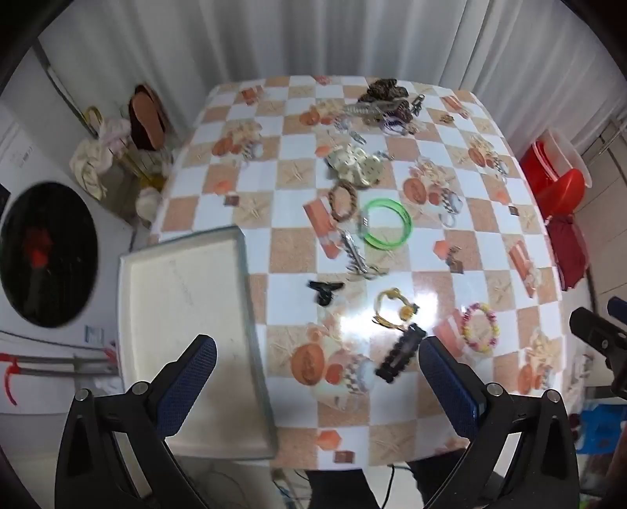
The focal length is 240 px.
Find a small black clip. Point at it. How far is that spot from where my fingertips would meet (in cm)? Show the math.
Where the fingertips would meet: pixel (315, 330), depth ≈ 13.1 cm
Small black clip: pixel (325, 290), depth ≈ 30.0 cm
Forward = object depth - fingertip depth = 30.0 - 13.1 = 16.9 cm
Right of the fingertips ≈ 1.2 cm
Down from the fingertips ≈ -0.6 cm
Straight-line distance = √(forward² + right² + down²) = √(16.9² + 1.2² + (-0.6)²) = 17.0 cm
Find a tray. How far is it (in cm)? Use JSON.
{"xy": [181, 289], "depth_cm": 29.7}
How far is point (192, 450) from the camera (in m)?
0.221
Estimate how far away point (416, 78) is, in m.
0.597
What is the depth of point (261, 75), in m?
0.564
